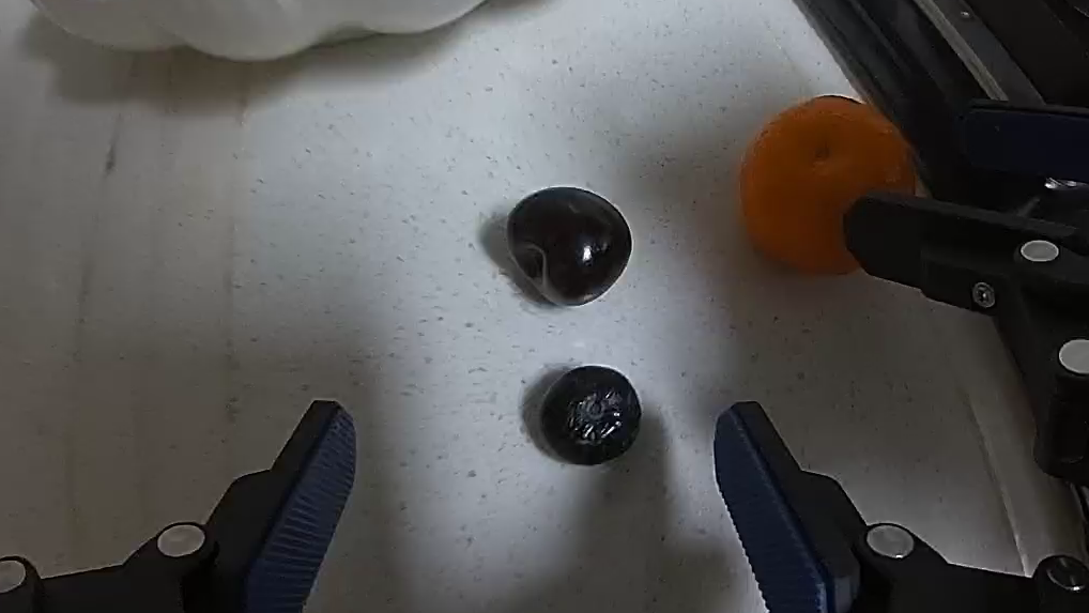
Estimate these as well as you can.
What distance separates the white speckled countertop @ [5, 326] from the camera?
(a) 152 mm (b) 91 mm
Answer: (a)
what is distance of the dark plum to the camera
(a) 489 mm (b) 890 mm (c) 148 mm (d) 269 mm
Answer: (c)
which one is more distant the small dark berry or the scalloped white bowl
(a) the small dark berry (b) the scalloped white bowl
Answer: (b)
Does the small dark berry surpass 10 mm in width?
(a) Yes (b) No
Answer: (a)
